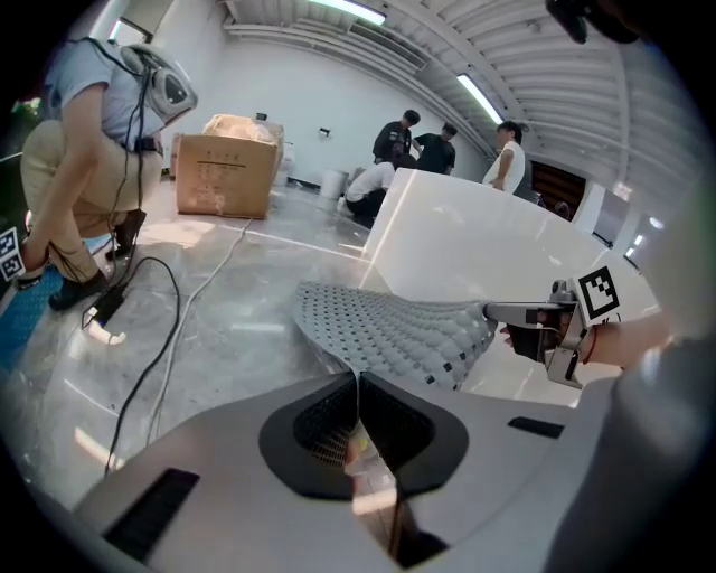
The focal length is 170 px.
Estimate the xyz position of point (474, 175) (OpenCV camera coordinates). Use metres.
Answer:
(3.078, -2.936, 3.390)

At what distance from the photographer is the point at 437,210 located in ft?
1.971

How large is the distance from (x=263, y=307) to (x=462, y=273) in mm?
633

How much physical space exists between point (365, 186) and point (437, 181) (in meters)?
1.150

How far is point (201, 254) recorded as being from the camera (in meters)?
0.530

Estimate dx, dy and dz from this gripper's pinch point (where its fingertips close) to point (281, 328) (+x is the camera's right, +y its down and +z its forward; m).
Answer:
(-0.218, 0.061, 0.333)

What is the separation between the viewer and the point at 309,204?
1.718m

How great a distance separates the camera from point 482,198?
427mm

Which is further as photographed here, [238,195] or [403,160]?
[403,160]

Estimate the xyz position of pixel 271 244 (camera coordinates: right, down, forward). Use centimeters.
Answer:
(-42.4, -21.5, 77.7)

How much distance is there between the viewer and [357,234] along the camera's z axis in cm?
141.1

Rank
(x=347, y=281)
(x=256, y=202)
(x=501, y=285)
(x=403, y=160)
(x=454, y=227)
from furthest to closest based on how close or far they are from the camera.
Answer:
(x=403, y=160), (x=256, y=202), (x=347, y=281), (x=454, y=227), (x=501, y=285)

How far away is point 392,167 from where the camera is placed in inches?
57.26

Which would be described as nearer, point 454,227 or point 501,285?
point 501,285

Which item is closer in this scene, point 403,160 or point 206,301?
point 206,301

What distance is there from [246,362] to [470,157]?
5315mm

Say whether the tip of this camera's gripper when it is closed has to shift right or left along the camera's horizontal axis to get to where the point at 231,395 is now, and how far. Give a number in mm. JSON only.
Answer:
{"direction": "left", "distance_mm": 264}

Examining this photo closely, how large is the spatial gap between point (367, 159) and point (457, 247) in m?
3.273

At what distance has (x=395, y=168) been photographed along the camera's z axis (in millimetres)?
1466

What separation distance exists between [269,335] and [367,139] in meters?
3.634

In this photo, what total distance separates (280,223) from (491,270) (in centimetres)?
114.5

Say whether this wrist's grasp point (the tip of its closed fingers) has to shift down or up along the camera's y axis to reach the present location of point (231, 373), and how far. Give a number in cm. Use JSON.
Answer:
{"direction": "down", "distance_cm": 13.5}

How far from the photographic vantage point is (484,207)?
42.3 centimetres

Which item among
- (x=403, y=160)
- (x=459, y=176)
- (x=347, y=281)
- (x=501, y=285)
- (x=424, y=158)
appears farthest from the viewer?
(x=459, y=176)

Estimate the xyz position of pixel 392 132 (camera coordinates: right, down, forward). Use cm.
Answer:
(46.7, -204.2, 173.7)

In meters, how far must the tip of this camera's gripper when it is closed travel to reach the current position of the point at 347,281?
0.657

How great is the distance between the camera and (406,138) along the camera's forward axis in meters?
1.819
